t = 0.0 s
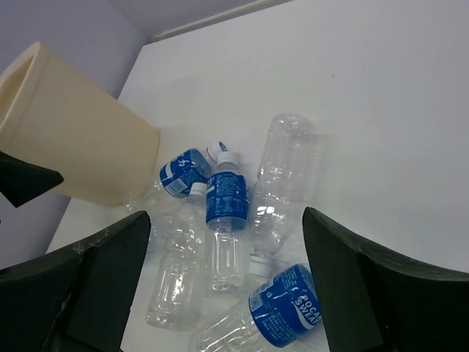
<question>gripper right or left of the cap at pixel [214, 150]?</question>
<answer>Right.</answer>
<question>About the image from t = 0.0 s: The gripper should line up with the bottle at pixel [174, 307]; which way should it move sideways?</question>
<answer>Left.</answer>
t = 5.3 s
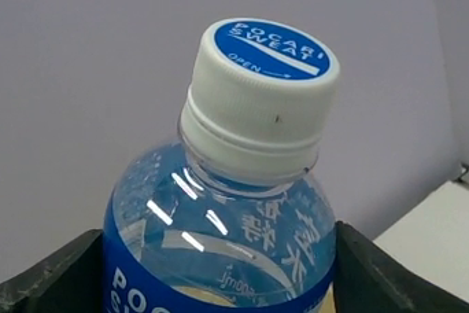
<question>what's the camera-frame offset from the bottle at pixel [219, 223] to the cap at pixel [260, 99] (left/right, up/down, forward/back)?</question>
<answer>0.3 inches right, 1.0 inches up, 0.5 inches back.</answer>
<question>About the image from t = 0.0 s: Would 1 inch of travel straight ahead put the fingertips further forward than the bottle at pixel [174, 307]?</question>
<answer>No.</answer>
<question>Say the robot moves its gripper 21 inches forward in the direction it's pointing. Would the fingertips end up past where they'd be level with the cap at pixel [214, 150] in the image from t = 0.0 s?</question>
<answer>Yes.</answer>
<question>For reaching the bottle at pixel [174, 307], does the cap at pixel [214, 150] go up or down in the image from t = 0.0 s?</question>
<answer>Down.</answer>
